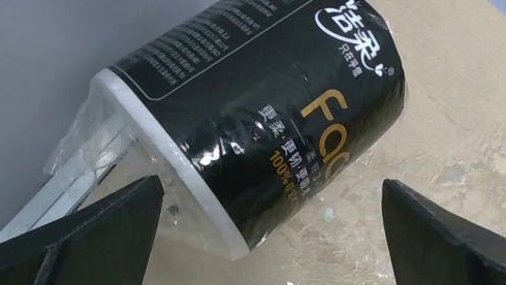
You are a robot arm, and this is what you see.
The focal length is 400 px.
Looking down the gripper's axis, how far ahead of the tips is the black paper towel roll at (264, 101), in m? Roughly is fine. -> ~0.02 m
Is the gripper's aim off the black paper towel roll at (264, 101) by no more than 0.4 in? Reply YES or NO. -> NO
